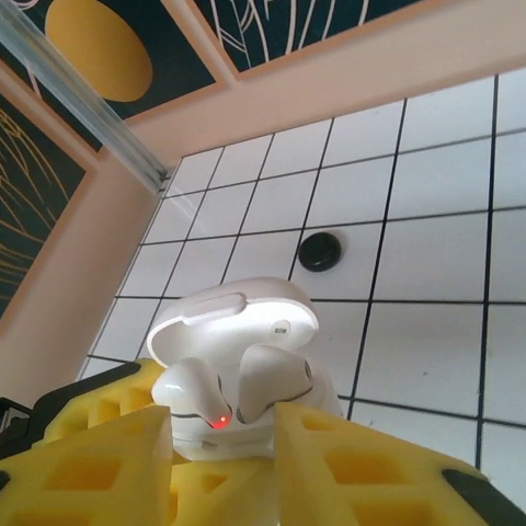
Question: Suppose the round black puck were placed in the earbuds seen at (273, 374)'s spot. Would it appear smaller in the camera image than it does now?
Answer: no

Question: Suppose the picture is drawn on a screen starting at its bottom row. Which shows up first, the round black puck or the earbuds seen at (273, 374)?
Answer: the earbuds

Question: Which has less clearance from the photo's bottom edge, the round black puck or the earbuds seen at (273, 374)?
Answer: the earbuds

